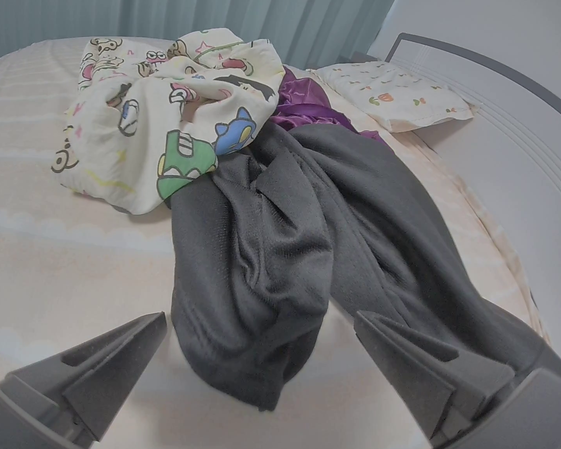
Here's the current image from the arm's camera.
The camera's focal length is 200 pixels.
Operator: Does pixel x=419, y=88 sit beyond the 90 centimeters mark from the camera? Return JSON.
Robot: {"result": false}
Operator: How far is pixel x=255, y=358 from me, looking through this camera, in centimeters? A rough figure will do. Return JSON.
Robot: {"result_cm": 8}
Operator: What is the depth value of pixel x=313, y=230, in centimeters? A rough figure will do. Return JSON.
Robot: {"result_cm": 11}
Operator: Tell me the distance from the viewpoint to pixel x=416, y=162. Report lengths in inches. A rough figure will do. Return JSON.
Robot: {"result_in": 19}
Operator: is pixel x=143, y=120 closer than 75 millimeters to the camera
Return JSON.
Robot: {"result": false}
